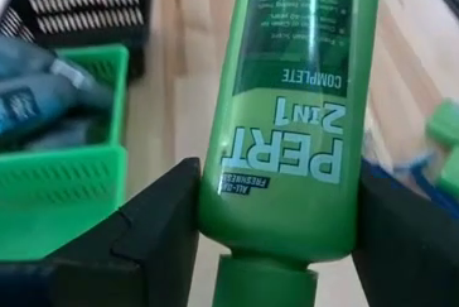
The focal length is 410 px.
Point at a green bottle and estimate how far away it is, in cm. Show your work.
Pixel: (293, 91)
Endpoints: (212, 126), (361, 140)
Apparent size = sqrt((361 - 212)^2 + (140 - 126)^2) = 150 px
Real size: about 3.5 cm
Distance = focal length * real size / apparent size = 410 * 3.5 / 150 = 9.6 cm
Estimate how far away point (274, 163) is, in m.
0.088
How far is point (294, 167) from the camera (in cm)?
8.8
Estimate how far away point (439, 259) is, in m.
0.062
